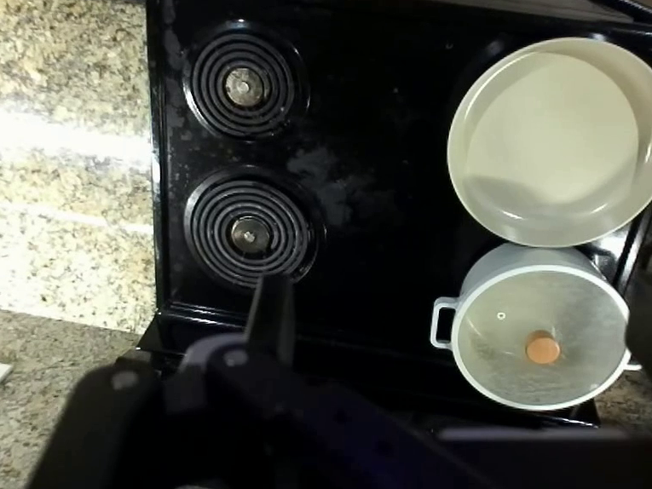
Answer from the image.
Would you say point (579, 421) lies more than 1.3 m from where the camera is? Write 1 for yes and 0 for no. 0
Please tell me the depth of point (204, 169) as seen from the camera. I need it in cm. 96.0 cm
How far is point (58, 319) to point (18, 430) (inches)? 11.1 in
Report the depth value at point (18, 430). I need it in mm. 952 mm
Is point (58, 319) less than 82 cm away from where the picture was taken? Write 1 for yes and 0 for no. 0
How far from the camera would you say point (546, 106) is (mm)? 817 mm
